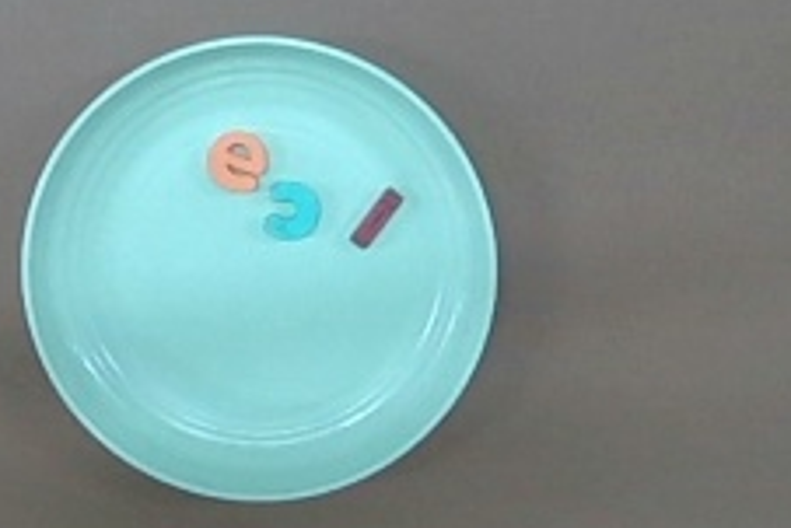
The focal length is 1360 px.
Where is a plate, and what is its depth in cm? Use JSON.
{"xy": [253, 354], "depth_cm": 58.7}
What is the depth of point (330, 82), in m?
0.56
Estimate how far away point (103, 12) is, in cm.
57.4
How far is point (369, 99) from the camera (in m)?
0.57
